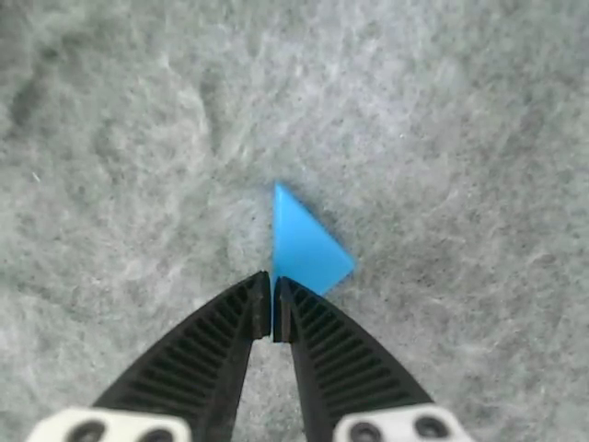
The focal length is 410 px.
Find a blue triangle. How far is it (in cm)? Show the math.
Pixel: (309, 257)
Endpoints: (273, 265), (318, 222)
Size in pixels = sqrt((318 - 273)^2 + (265 - 222)^2) = 62 px
Real size ≈ 1.9 cm
Distance from the camera = focal length * real size / size in pixels = 410 * 1.9 / 62 = 12.6 cm
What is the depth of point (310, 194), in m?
0.124
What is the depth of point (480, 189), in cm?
12.9
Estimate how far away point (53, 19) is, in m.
0.104
